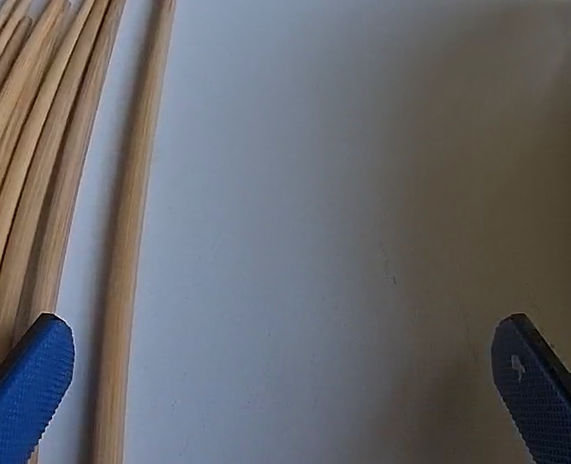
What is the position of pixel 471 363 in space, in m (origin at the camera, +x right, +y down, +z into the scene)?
(0.047, 0.034, 0.126)

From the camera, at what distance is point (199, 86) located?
0.162 m

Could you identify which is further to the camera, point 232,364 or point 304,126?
point 304,126

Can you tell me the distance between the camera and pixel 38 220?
0.135 metres

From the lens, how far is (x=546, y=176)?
6.07 inches

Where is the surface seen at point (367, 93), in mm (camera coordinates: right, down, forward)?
(27, -44, 165)

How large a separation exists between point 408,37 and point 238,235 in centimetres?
10.1

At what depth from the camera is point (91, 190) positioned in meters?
0.143

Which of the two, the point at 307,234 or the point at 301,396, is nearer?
the point at 301,396

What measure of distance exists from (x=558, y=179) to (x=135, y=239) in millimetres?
130

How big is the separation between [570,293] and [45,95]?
17.1cm

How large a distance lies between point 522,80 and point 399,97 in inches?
2.05

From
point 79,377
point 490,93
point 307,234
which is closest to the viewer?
point 79,377

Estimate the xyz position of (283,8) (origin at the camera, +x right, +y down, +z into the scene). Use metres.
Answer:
(-0.001, -0.082, 0.183)

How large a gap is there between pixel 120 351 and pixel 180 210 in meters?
0.043

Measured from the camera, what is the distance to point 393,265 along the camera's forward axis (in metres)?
0.137

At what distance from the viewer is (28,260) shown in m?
0.129

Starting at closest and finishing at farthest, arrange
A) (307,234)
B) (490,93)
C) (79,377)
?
(79,377) < (307,234) < (490,93)

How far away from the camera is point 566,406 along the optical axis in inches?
3.08

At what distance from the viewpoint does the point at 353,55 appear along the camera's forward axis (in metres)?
0.173

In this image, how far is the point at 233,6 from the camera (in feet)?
0.599

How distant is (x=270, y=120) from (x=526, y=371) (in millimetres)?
102

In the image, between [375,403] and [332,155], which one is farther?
[332,155]
